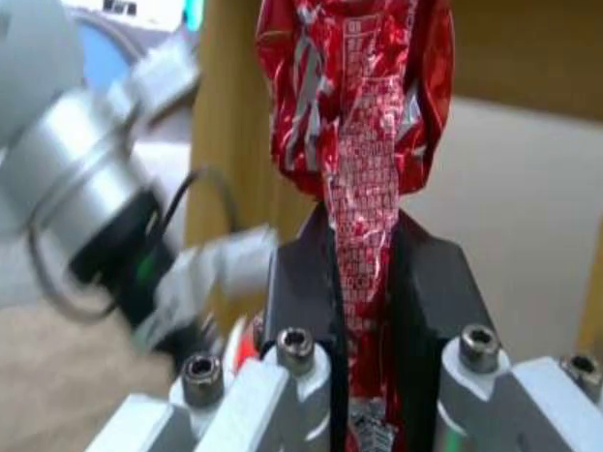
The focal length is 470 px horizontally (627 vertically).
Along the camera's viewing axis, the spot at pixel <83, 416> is 92.0 cm out.
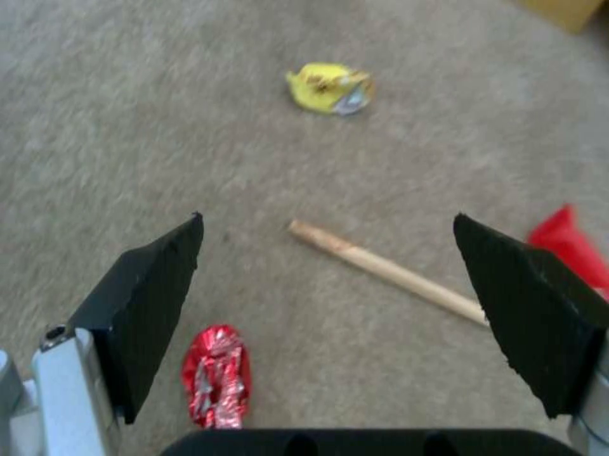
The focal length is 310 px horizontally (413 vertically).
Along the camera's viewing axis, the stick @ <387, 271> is 33.2 cm out.
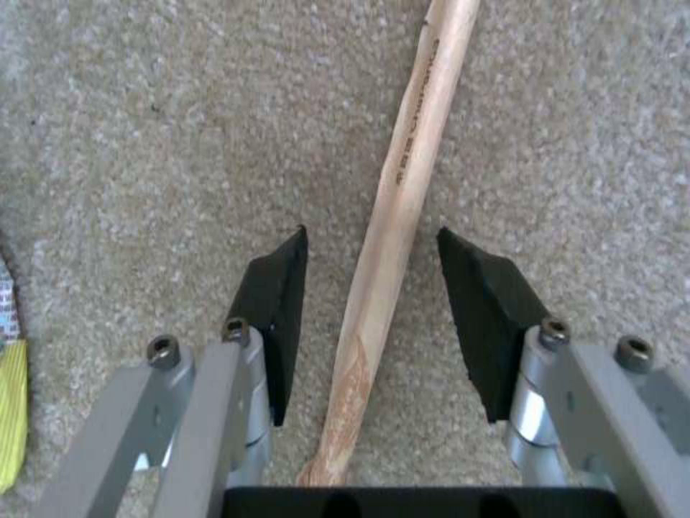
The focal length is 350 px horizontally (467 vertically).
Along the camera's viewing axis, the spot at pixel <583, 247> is 12.9 cm out.
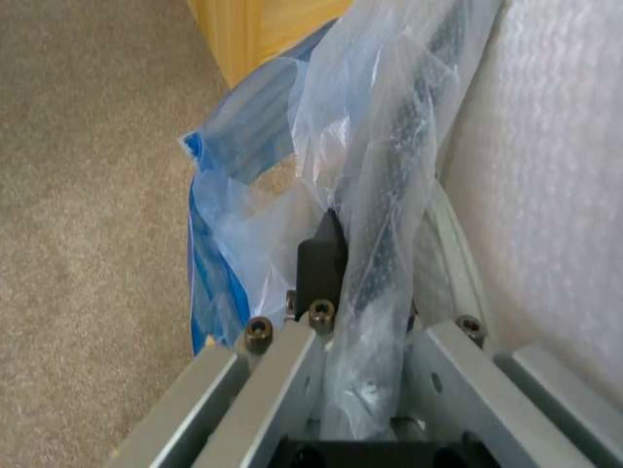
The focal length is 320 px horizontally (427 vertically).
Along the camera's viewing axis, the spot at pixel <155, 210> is 47.5 cm out.
